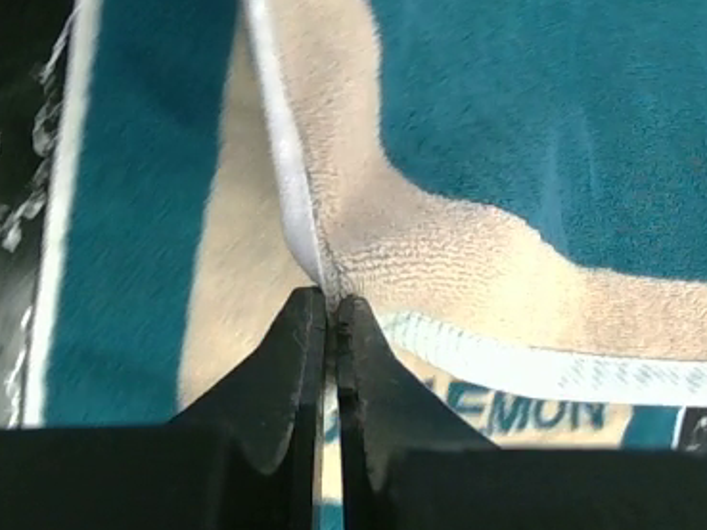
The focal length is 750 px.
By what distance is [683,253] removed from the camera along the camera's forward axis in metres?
0.300

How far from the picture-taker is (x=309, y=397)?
3.70 inches

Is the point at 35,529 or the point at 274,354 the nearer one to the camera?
the point at 35,529

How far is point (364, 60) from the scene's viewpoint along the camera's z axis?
24.8 cm

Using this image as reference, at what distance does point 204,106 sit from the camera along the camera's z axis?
257mm

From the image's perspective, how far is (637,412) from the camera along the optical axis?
1.320ft

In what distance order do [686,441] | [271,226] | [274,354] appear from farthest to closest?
[686,441]
[271,226]
[274,354]

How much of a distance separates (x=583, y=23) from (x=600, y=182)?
2.61 inches

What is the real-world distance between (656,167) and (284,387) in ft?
0.823

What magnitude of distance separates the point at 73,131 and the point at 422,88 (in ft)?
0.385

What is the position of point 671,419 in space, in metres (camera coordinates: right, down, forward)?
(0.177, 0.086, 0.420)

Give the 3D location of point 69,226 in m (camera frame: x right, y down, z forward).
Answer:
(-0.093, -0.013, 0.243)

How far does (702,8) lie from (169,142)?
0.790 ft

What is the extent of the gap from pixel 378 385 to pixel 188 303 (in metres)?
0.183

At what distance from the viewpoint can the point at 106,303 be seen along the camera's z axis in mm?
254

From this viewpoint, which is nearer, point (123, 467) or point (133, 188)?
point (123, 467)

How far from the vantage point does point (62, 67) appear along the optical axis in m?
0.232

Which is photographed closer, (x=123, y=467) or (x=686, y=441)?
(x=123, y=467)

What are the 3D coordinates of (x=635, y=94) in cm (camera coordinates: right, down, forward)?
(11.6, -7.0, 30.4)

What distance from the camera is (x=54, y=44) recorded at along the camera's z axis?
9.02 inches

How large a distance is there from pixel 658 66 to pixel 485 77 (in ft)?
0.299

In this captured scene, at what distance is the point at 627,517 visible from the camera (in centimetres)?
3.3

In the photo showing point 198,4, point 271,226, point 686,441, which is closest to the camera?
point 198,4
